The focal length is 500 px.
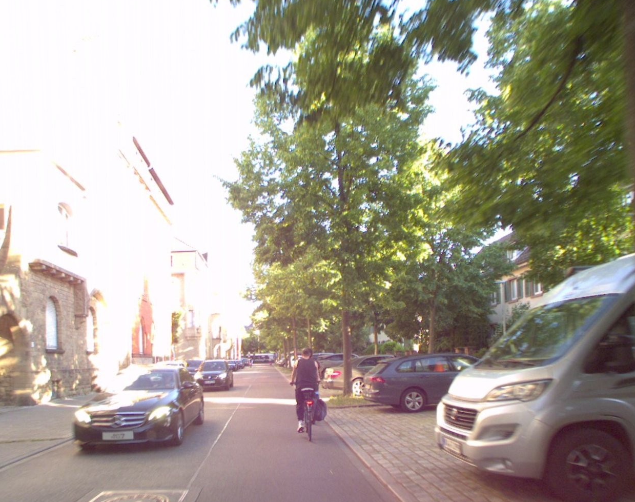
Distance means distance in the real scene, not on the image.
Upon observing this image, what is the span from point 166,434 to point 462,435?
5.20 m

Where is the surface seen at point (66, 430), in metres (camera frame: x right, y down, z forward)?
(-5.74, 3.99, 10.29)

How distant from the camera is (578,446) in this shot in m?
4.72

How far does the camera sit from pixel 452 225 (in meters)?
5.15

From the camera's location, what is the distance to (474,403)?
17.3 feet

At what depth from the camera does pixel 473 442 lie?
16.5 feet

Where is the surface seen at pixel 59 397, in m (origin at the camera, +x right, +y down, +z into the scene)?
(-10.01, 5.48, 17.59)

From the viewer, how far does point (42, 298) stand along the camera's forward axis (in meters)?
17.1

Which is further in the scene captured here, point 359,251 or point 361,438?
point 359,251

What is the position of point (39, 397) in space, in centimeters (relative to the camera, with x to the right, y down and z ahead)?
(-974, 491, 1583)

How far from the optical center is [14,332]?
15.5 metres

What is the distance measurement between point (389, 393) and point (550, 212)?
838 cm

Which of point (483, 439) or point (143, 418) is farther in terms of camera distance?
point (143, 418)

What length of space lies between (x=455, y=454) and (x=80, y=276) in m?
18.4

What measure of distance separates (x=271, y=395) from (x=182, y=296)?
4114cm

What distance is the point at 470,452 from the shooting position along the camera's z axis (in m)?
5.01

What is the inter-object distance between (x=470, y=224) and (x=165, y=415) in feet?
19.3

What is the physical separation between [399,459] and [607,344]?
2.97 m

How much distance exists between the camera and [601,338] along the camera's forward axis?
260 inches

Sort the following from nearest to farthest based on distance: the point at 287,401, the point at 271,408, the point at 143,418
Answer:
the point at 143,418, the point at 271,408, the point at 287,401

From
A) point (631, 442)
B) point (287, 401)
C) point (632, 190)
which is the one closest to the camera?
point (632, 190)

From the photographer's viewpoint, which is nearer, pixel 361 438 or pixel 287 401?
pixel 361 438

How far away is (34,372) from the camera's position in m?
15.8
